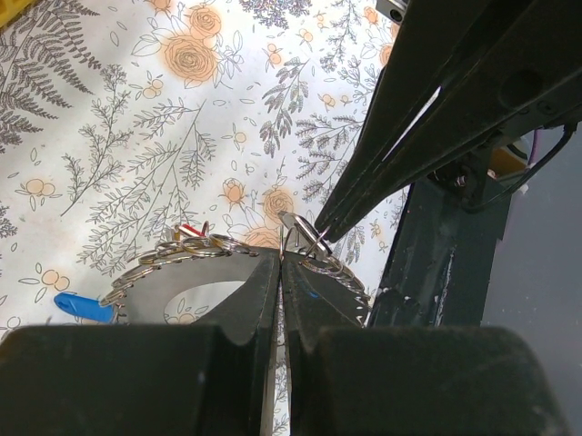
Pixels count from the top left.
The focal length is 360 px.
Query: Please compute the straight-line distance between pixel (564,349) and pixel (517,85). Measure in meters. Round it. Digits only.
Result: 0.44
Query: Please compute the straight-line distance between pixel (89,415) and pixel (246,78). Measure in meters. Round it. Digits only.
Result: 0.31
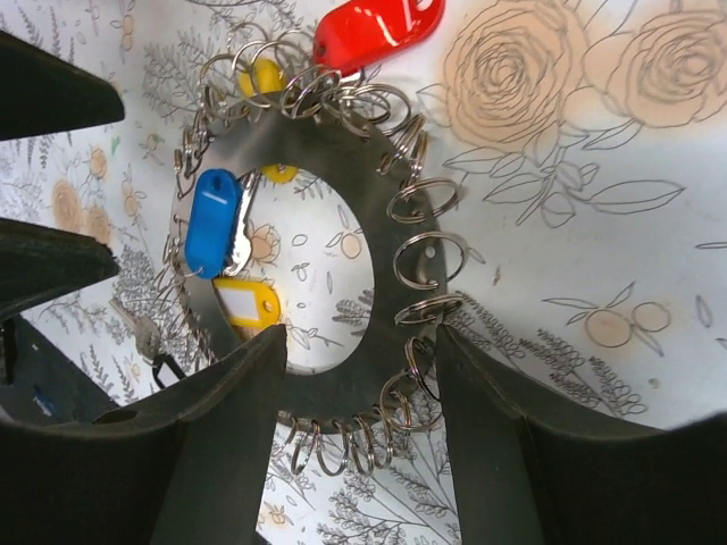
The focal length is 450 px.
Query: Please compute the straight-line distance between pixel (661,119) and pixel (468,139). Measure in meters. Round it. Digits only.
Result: 0.05
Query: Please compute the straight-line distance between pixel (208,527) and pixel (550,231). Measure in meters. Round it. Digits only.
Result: 0.11
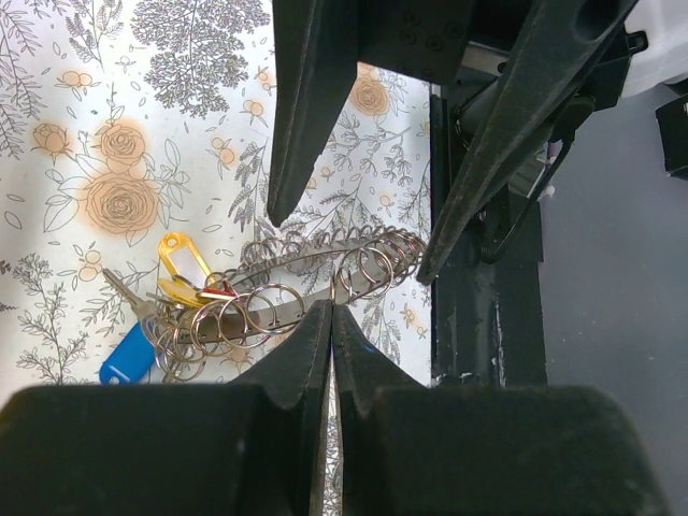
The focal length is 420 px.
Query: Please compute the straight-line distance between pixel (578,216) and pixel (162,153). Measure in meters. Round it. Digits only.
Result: 0.41
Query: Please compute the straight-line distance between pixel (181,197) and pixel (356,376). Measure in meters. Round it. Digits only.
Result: 0.24
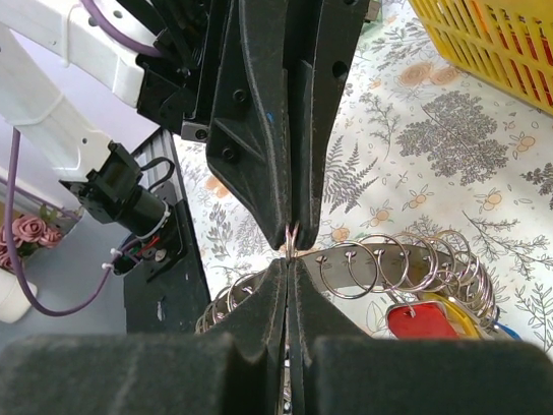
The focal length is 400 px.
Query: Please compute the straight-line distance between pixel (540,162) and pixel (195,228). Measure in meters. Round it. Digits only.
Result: 0.40
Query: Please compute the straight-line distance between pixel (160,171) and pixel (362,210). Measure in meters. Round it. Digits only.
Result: 0.45
